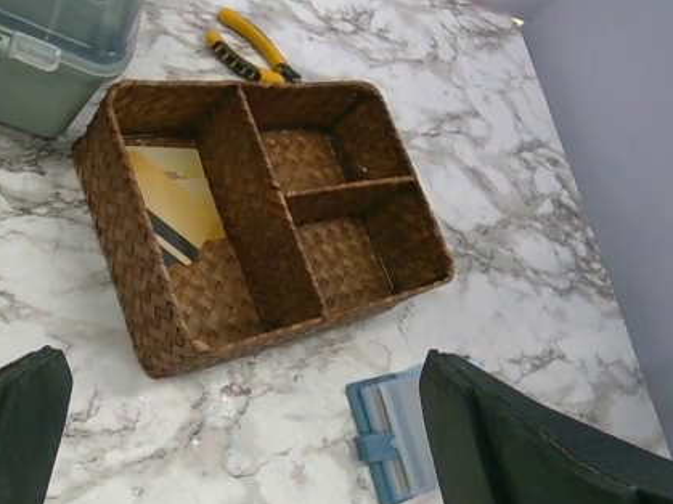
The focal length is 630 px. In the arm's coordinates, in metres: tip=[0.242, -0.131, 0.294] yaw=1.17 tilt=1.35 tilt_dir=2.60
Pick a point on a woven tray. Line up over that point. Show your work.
Woven tray: at (333, 231)
Spot straight below the gripper: (11, 494)
Offset right in the image ≈ 0.239 m
Offset up in the image ≈ 0.245 m
Image right, in the arm's axes = (cos(yaw), sin(yaw)) = (cos(1.17), sin(1.17)) = (0.390, 0.921)
Image up, in the arm's axes = (-sin(yaw), cos(yaw)) = (-0.921, 0.390)
Move = offset right · image right + offset up · image up = 0.239 · (0.390, 0.921) + 0.245 · (-0.921, 0.390) = (-0.132, 0.316) m
Target = tip + move = (0.242, -0.131) + (-0.132, 0.316) = (0.110, 0.185) m
Distance to move = √((-0.132)² + 0.316²) = 0.342 m
Lined up already (within 0.02 m)? 0.342 ≥ 0.02, so no
